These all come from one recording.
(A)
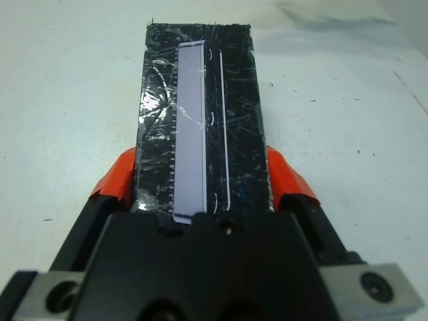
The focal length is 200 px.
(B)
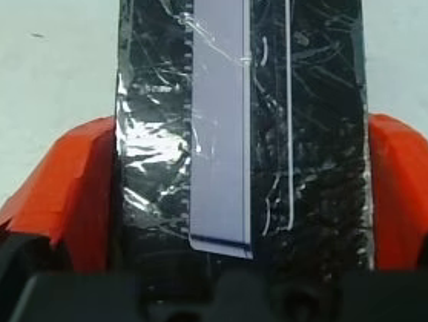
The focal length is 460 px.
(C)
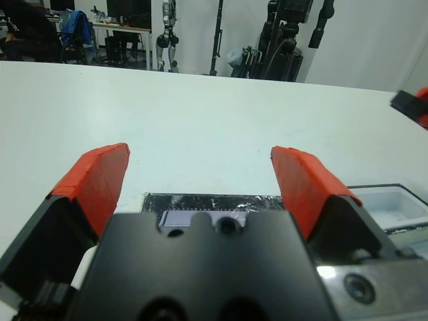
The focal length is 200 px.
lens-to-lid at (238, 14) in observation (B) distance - 4 inches
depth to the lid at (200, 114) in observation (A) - 4 inches
